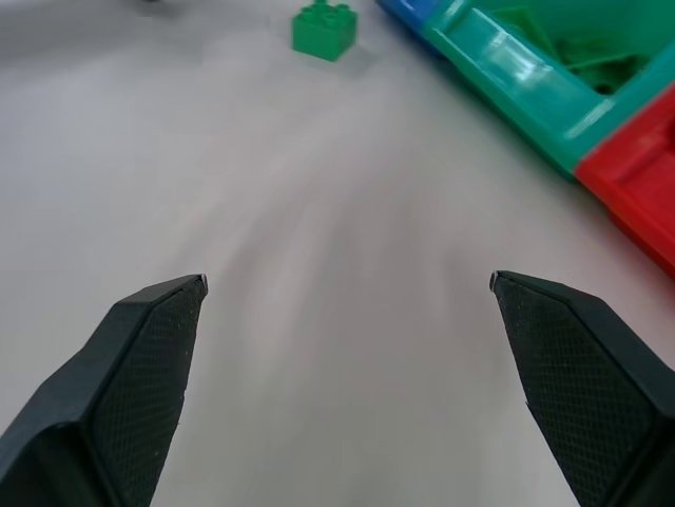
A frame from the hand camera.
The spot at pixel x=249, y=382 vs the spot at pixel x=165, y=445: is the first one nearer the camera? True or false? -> false
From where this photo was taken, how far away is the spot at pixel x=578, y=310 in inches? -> 2.8 inches
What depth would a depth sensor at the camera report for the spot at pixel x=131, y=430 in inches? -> 2.5 inches
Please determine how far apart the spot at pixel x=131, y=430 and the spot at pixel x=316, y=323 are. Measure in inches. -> 3.9 inches
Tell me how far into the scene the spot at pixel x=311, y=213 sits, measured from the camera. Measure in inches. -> 7.4 inches
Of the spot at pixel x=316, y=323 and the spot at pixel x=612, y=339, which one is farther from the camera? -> the spot at pixel x=316, y=323
